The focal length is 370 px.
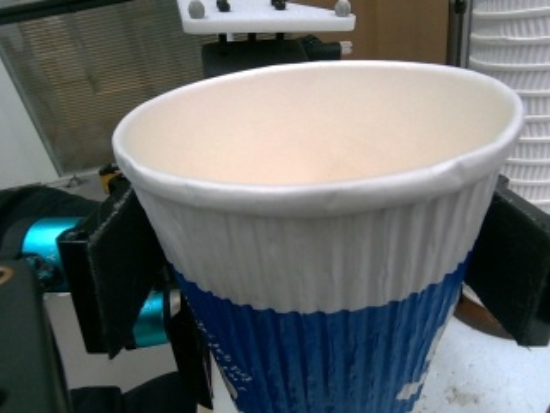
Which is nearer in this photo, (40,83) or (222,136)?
(222,136)

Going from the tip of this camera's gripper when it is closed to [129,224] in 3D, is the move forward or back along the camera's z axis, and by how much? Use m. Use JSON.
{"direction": "back", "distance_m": 0.031}

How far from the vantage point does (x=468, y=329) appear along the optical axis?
1.000 feet

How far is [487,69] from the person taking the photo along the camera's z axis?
9.27 inches

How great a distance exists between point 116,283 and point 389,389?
0.200 feet

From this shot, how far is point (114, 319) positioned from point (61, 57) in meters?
2.712

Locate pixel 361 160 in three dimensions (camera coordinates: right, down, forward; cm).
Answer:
(2.4, -1.3, 10.5)

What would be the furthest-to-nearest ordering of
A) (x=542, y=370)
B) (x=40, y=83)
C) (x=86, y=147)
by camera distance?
(x=86, y=147) > (x=40, y=83) > (x=542, y=370)

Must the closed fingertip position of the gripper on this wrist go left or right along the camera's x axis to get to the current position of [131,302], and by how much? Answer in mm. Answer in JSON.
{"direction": "left", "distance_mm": 41}

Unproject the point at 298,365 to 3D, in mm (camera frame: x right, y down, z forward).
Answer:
(4, 29, 69)

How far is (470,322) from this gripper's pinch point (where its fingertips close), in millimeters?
261

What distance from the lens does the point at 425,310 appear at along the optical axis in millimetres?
67

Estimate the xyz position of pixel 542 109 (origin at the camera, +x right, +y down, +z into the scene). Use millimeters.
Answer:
(160, -58, 222)

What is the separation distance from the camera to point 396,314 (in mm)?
63

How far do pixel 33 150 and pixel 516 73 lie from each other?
2867 millimetres

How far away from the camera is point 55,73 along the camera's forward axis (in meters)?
2.313

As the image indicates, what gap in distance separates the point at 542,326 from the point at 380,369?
35mm

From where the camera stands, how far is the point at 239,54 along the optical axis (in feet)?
0.474

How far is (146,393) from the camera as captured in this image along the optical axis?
1.387 feet

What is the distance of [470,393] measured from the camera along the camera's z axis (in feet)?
0.852

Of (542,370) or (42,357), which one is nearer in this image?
(42,357)

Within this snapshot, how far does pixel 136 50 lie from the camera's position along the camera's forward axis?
91.40 inches

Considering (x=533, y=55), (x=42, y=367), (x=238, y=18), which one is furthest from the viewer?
(x=533, y=55)

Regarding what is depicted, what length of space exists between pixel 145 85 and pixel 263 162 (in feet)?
8.511

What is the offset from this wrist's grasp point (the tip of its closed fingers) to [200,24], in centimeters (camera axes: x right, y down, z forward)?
(-3.4, -6.9, 1.7)

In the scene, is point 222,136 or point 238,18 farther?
point 238,18
